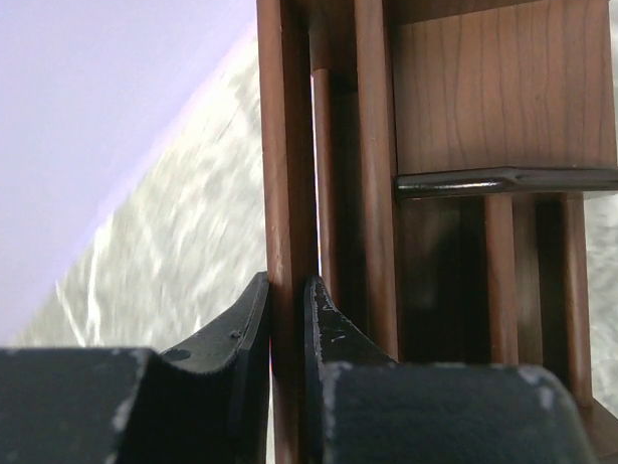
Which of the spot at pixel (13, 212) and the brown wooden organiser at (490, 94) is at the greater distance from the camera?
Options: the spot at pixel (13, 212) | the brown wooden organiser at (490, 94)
the spot at pixel (13, 212)
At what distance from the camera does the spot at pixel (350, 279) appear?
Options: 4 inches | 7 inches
7 inches
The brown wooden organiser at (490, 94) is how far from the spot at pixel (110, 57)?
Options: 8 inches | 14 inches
8 inches
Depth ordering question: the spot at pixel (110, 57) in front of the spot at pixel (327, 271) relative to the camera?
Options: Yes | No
No
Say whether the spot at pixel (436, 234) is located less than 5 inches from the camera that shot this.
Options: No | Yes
No
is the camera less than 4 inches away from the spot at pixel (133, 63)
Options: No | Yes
No
